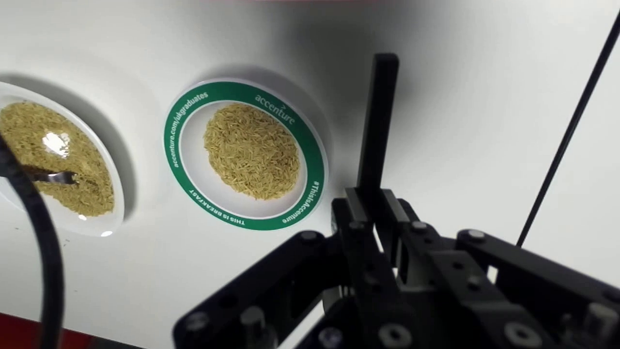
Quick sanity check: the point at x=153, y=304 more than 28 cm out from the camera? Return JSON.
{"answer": true}

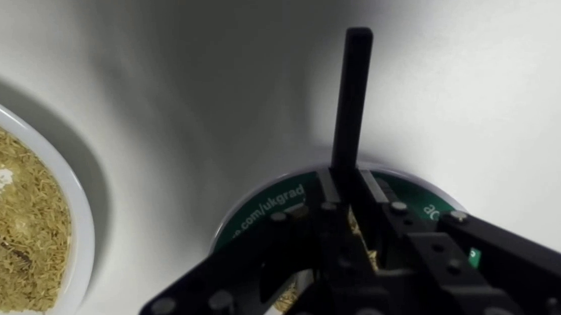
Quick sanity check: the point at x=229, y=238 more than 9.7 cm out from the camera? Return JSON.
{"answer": true}

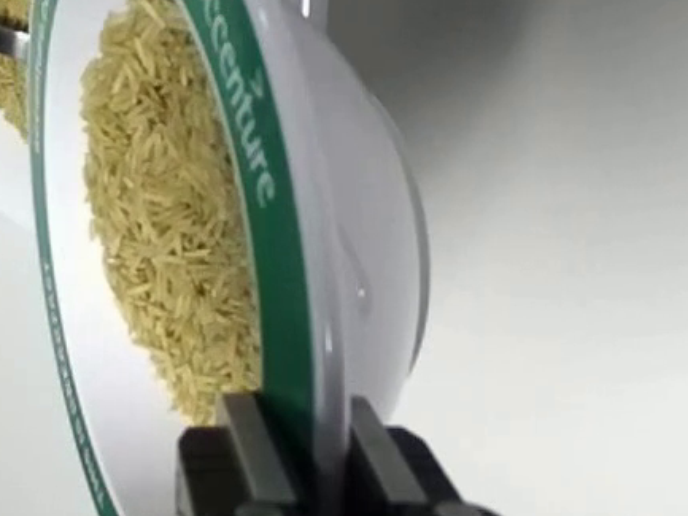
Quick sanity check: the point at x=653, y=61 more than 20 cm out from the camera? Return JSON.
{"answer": true}

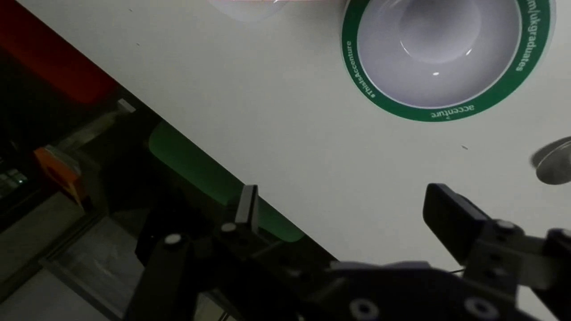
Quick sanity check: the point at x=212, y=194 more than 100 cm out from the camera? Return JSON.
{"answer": false}

